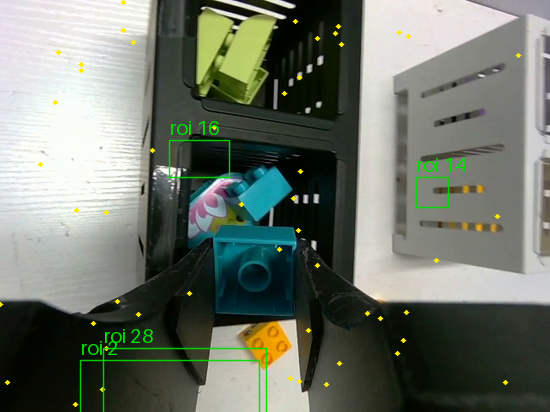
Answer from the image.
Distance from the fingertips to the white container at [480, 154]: 8.7 inches.
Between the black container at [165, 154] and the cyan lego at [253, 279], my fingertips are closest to the cyan lego.
